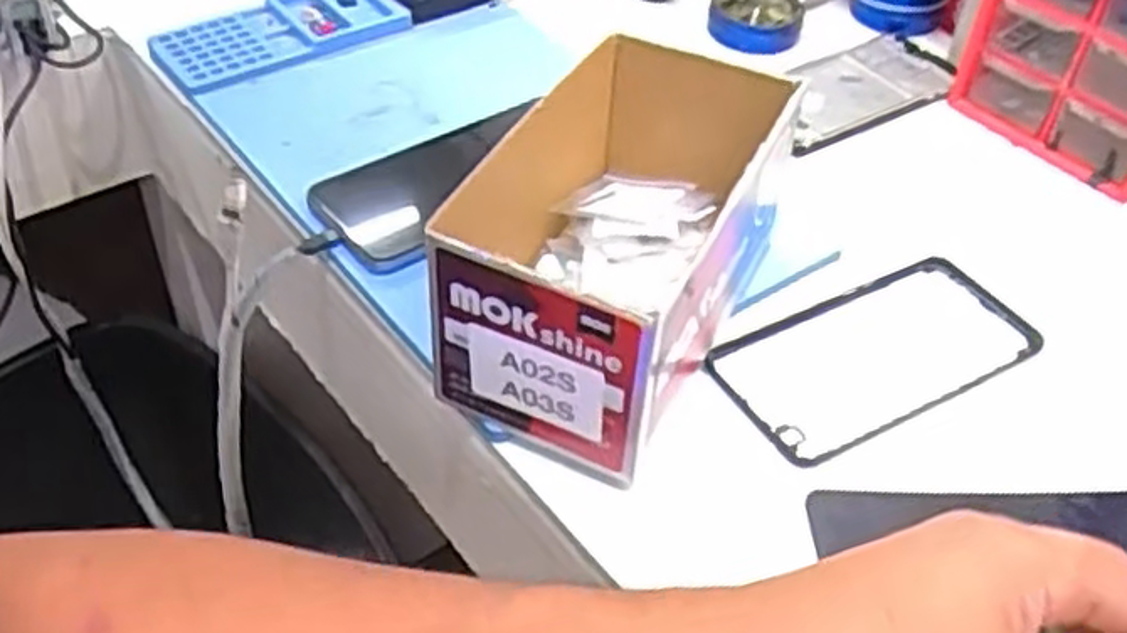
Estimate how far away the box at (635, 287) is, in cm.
46.5
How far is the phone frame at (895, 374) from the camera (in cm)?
49.5
